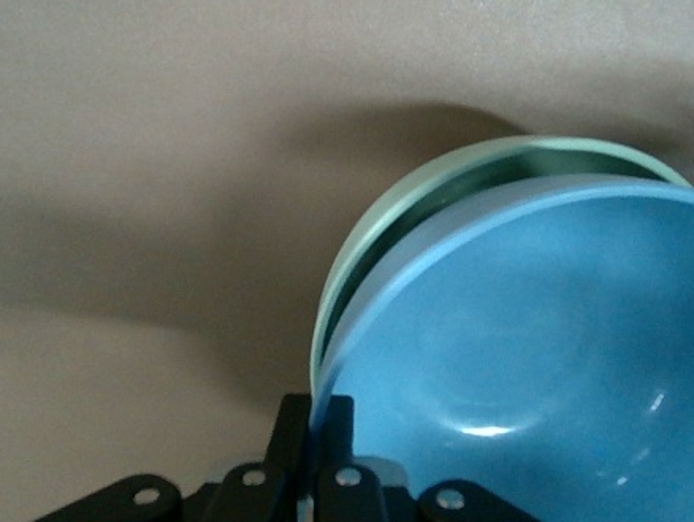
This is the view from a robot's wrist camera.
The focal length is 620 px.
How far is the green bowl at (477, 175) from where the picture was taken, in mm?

179

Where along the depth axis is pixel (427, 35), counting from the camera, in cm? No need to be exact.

20

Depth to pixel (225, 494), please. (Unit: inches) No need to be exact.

5

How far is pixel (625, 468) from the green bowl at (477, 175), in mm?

106

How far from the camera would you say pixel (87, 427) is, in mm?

242

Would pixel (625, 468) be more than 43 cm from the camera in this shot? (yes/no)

no

